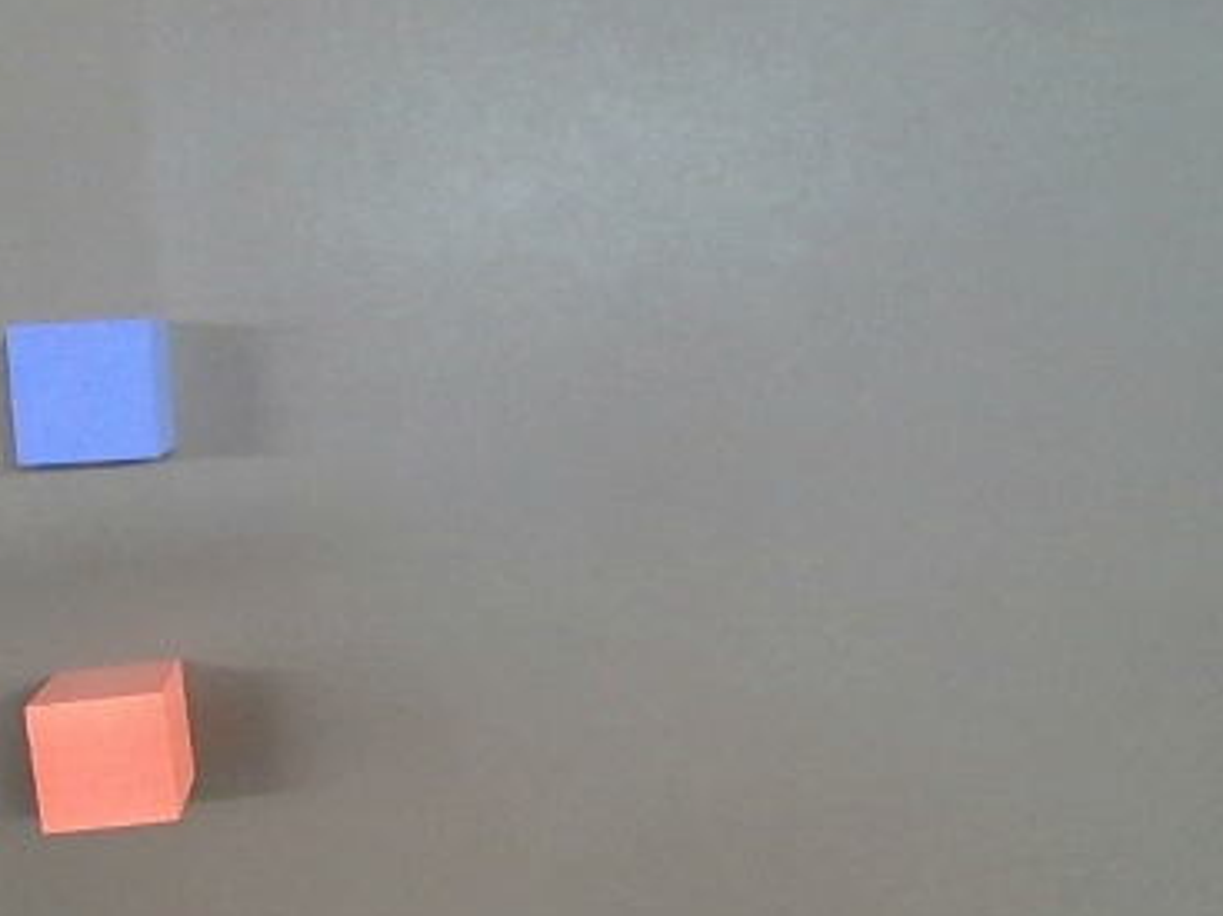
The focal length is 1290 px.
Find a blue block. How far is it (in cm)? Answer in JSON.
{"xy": [84, 381], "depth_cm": 55.4}
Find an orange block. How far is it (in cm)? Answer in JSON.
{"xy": [108, 724], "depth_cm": 57.7}
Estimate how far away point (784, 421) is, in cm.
63.5
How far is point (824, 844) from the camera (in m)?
0.669
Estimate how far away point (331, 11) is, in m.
0.596
